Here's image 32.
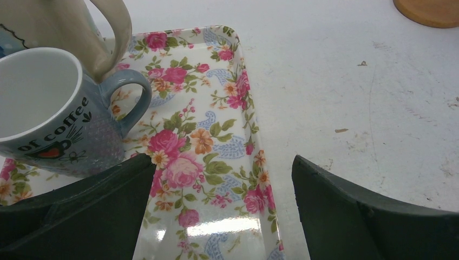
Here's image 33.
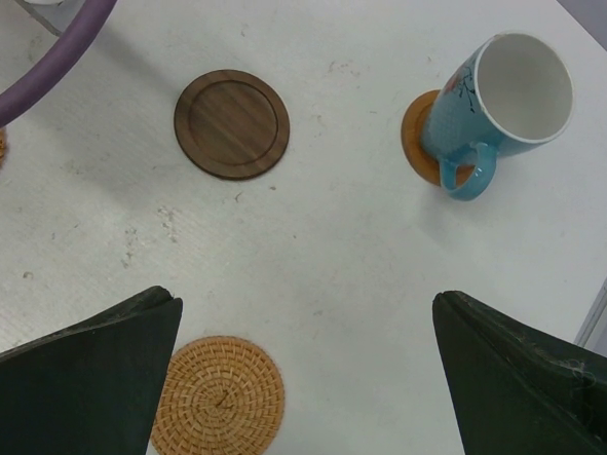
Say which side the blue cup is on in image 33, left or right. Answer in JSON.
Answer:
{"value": "right"}
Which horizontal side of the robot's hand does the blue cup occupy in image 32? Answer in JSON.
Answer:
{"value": "left"}
